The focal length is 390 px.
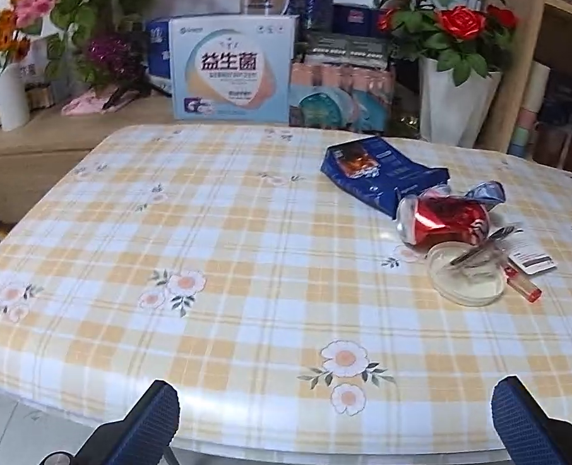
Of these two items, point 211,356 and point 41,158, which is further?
point 41,158

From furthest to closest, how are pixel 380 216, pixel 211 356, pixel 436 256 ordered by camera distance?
pixel 380 216
pixel 436 256
pixel 211 356

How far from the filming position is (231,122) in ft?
2.757

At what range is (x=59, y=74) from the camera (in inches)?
37.16

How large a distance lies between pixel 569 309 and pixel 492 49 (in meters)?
0.508

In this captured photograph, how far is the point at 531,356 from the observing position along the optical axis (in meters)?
0.300

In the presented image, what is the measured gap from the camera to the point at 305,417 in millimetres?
266

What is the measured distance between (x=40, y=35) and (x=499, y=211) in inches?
49.68

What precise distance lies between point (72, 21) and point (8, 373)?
37.70 inches

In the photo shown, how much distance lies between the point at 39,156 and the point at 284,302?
32.47 inches

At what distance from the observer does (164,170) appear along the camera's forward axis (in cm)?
57.8

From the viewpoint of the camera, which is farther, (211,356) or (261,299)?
(261,299)

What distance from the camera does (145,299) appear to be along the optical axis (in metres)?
0.358

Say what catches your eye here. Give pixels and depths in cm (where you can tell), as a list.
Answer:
- crushed red can (446, 220): 38.6 cm
- clear round lid (468, 277)
- blue packet (374, 169): 55.4 cm
- rose pot (456, 103): 68.3 cm
- checked table (222, 254): 41.5 cm
- small red stick (525, 286): 37.1 cm

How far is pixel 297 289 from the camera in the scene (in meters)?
0.373

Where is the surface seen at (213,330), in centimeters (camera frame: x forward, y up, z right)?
(33.0, -8.4, -6.5)

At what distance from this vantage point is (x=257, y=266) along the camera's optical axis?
0.401 meters

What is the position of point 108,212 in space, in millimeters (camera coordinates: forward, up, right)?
(484, 31, -238)
